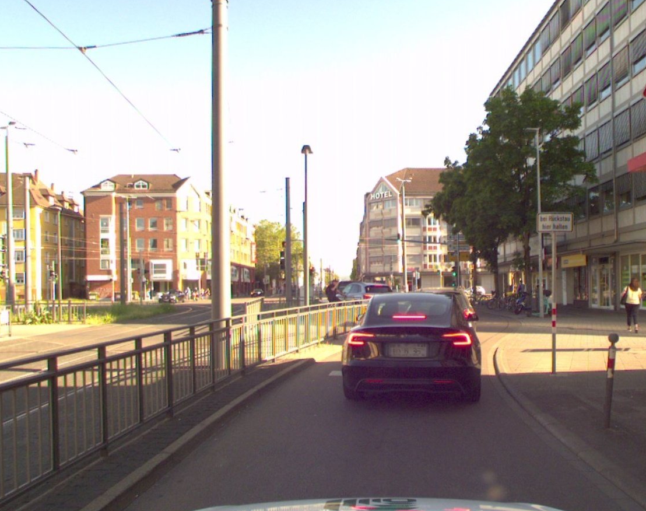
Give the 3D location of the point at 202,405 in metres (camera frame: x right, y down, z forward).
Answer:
(-1.40, 1.76, 6.73)

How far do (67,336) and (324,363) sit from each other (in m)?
10.5

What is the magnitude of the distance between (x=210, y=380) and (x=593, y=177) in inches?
961

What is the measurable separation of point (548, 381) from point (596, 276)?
26.1m

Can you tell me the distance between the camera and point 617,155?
92.8 ft

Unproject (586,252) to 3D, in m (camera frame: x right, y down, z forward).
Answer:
(13.63, -0.11, 28.11)

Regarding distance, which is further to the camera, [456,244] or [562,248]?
[456,244]

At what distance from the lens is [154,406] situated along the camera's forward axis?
6204 mm

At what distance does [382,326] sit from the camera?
693 cm

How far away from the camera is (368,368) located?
6908 mm

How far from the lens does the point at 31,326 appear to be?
21935 mm

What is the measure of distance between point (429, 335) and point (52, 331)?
16.8 m

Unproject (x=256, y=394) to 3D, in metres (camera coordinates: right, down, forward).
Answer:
(-0.88, 1.89, 7.77)

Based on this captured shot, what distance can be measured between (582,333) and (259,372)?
437 inches

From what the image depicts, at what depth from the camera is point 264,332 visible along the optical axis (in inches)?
394

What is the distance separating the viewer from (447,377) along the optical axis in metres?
6.70

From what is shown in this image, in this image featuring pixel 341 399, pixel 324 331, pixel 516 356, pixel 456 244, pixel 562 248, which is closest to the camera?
pixel 341 399

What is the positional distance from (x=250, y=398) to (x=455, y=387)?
8.78 ft

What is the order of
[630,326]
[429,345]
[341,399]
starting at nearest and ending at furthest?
[429,345]
[341,399]
[630,326]

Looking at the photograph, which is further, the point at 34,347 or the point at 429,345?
the point at 34,347

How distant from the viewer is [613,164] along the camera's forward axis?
28.8 m

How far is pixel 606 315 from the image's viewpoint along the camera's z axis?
79.6 ft

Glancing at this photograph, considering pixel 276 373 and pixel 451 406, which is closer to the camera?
pixel 451 406
